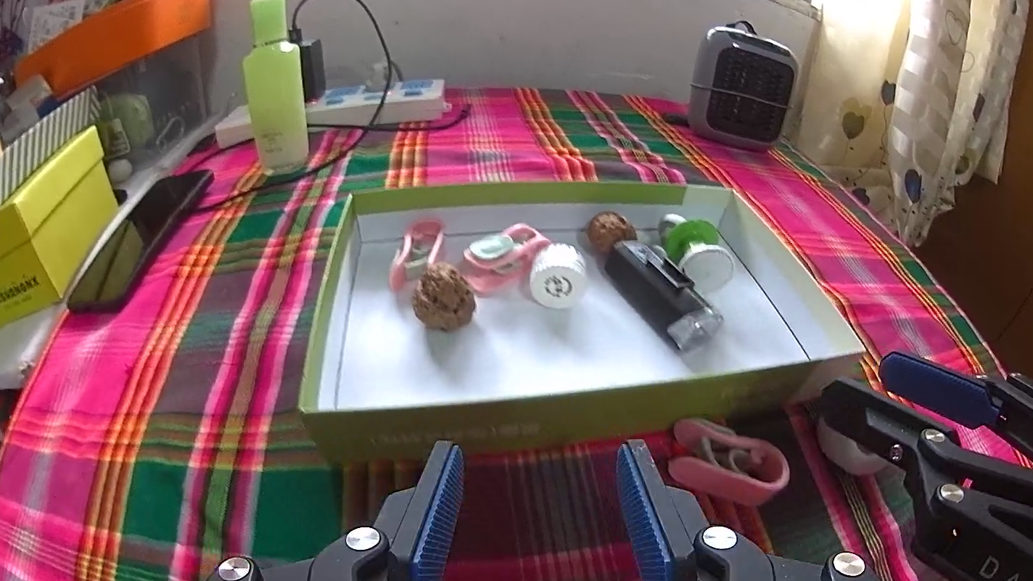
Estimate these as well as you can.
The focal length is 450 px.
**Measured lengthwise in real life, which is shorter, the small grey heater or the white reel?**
the white reel

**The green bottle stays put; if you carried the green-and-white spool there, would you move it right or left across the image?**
left

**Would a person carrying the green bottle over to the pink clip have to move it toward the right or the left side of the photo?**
right

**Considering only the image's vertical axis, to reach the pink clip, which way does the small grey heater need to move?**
down

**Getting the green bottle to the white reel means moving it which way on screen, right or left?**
right

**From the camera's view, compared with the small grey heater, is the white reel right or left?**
left

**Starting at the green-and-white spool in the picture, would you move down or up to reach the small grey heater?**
up

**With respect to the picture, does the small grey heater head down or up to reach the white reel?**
down

